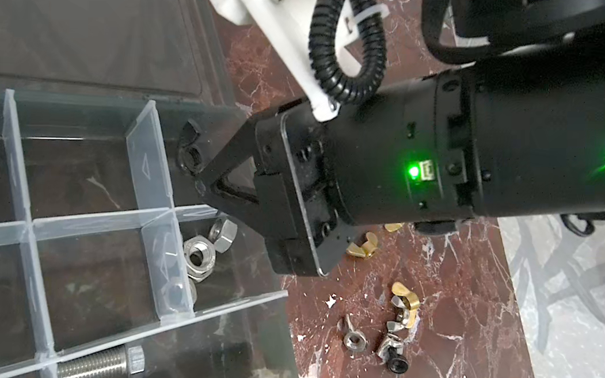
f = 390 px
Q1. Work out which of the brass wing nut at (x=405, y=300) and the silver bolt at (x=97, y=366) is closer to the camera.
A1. the silver bolt

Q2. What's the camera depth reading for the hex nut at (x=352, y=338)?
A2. 369 millimeters

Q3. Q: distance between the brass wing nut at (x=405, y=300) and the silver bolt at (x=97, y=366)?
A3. 321 millimeters

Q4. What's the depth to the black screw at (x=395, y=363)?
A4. 398 millimeters

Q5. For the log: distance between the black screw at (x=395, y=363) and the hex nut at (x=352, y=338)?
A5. 66 millimeters

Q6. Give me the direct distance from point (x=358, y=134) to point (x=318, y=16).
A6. 44 millimeters

